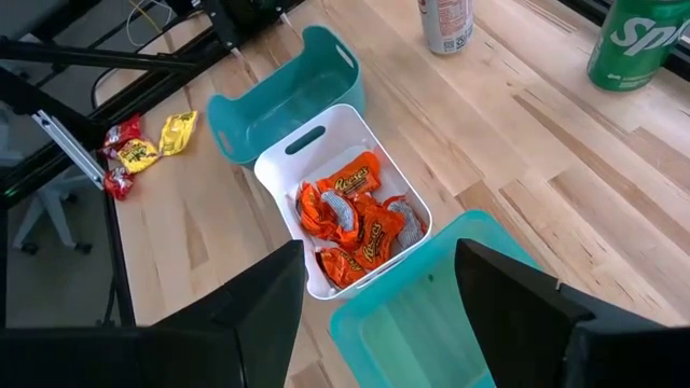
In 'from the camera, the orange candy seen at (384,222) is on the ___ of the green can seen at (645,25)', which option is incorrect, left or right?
right
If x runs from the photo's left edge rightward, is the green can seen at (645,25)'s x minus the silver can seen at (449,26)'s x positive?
yes
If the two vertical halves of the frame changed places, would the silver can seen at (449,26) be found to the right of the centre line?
no
